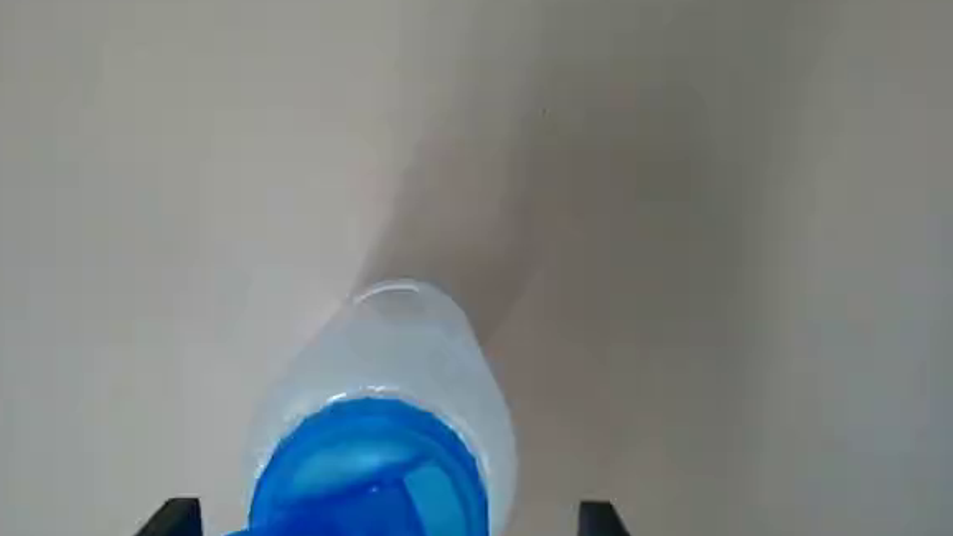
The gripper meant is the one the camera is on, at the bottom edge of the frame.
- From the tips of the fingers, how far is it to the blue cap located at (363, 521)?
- 1.0 centimeters
